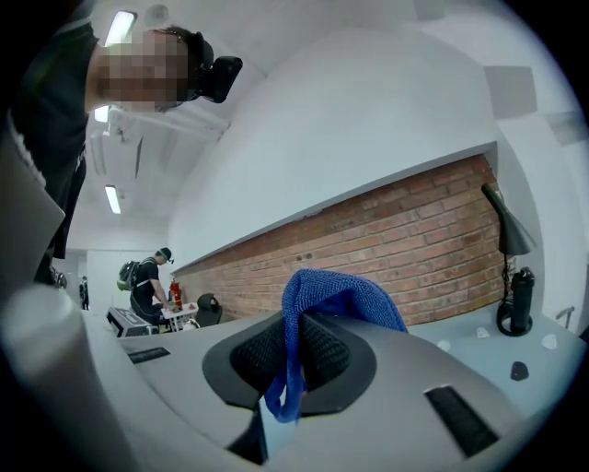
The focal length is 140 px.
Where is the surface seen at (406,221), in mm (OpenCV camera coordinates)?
(503, -66, 528)

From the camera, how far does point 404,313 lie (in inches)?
19.73

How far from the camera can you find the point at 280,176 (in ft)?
2.567

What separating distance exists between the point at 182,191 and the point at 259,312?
118.38 inches

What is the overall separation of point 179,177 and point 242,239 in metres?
2.726

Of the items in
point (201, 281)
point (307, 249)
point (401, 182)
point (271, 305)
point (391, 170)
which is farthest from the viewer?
point (201, 281)

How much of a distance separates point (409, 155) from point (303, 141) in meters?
0.544

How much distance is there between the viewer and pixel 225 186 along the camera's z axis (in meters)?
1.183

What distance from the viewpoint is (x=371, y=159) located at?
0.495 m

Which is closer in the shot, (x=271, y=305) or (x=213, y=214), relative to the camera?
(x=271, y=305)

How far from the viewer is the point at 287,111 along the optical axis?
2.613ft

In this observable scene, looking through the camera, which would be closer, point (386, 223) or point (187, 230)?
point (386, 223)

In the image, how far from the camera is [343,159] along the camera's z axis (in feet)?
1.852

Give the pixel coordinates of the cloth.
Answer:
(337, 295)

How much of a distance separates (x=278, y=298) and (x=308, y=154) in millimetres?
936

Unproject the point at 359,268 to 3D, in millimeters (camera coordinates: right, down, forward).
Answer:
(320, 161, 646)

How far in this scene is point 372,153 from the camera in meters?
0.491

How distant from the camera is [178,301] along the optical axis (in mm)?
1616
